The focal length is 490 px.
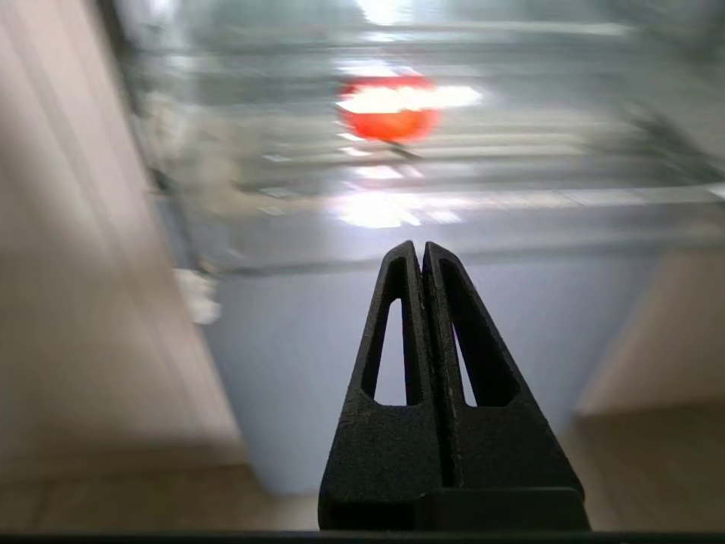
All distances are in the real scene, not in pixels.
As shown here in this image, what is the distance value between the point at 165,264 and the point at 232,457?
1.843 ft

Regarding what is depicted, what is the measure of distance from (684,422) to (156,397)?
1.146 metres

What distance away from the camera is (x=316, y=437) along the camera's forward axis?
2.781ft

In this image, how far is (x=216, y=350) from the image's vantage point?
649mm

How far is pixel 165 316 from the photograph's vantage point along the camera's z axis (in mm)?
723

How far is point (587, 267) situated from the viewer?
0.610 metres

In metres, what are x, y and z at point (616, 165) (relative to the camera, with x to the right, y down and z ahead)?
(0.291, -0.122, 0.544)

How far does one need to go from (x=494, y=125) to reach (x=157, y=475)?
98.1 centimetres

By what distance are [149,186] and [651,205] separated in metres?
0.584

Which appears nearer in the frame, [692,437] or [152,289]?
[152,289]

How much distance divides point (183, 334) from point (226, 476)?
0.453 metres

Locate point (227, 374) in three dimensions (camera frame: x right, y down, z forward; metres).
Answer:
(-0.190, 0.144, 0.690)

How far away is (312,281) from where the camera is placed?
581mm

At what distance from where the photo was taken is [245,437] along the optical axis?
82.5cm

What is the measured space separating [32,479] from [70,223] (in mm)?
739

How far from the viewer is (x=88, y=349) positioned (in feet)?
2.492

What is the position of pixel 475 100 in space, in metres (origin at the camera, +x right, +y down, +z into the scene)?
(0.125, -0.190, 0.535)

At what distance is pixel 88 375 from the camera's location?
2.639 ft

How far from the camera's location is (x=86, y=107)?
50.4cm

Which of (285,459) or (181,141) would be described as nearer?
(181,141)

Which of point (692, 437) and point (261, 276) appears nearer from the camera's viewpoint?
point (261, 276)
